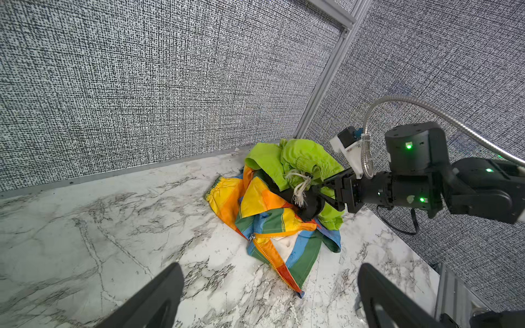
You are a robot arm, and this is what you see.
If we only count the gripper's forward direction, how far is the cloth at (256, 199) from the fingertips in centimetres?
Answer:
29.6 centimetres
Could you work out how far sideways the hand has to go to line up with the cloth at (256, 199) in centimetres?
Answer:
Left 2.4 centimetres
